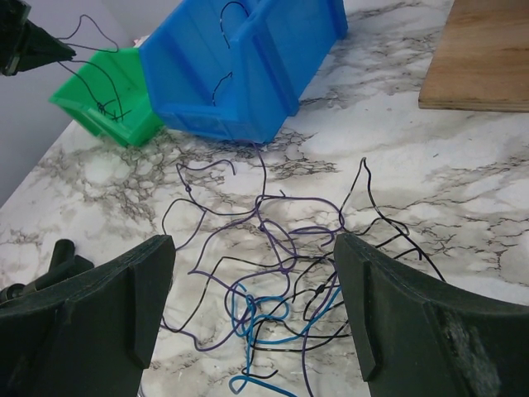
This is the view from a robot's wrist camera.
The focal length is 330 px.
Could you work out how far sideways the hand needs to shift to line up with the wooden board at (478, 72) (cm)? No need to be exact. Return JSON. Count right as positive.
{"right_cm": 19}
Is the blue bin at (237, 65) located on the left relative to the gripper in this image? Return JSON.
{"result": true}
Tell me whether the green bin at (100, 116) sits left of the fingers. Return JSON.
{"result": true}
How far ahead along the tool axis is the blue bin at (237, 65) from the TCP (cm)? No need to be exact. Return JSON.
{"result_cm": 19}
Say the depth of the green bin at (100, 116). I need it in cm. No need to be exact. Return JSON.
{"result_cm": 41}
